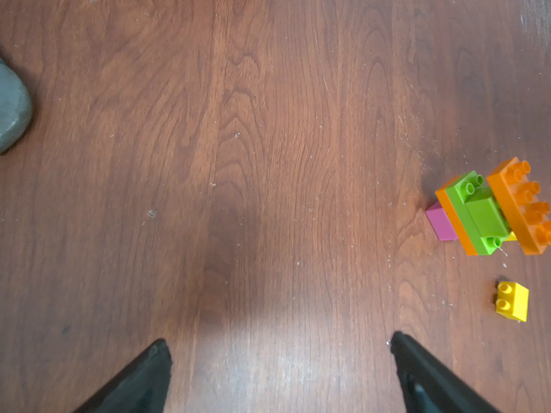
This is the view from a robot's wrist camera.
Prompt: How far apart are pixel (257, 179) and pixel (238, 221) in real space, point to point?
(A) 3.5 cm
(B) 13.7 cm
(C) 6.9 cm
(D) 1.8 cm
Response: (A)

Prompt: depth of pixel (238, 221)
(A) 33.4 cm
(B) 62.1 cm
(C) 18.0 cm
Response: (C)

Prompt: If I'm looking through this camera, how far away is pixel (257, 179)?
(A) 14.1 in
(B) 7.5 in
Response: (B)

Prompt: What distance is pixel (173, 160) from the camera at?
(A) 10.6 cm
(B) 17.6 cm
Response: (B)

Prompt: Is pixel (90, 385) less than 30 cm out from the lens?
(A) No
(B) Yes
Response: (B)

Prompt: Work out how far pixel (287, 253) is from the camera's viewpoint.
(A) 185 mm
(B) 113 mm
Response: (A)

